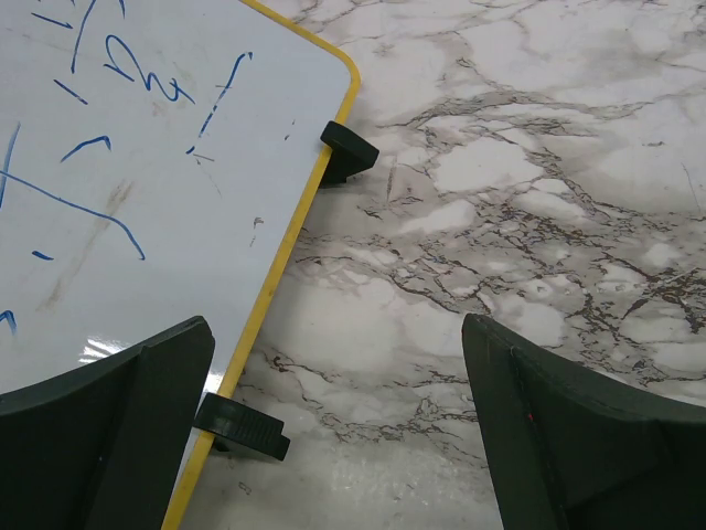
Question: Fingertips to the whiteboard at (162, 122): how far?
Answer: 13.1 cm

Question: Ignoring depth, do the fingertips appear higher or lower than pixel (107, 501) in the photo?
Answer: higher

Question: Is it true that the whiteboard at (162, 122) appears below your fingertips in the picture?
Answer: no

